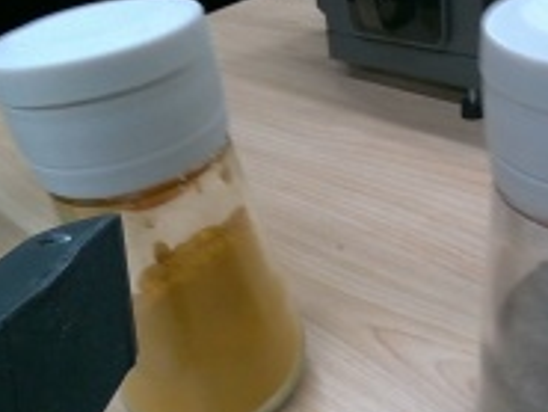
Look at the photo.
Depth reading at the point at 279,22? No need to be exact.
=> About 70 cm
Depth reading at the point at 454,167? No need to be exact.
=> About 36 cm
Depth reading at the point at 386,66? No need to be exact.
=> About 44 cm
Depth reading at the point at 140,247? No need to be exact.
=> About 19 cm
